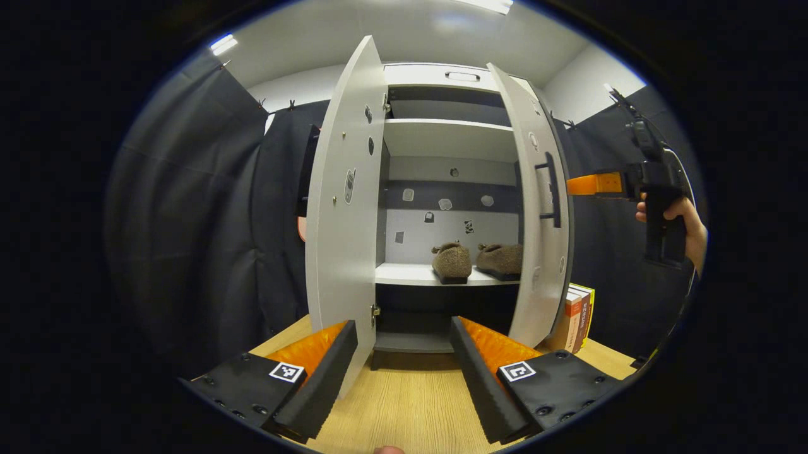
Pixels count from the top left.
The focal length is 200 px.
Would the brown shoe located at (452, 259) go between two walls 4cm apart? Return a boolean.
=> False
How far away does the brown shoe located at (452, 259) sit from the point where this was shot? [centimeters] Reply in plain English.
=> From the lens, the brown shoe located at (452, 259) is about 40.6cm away.
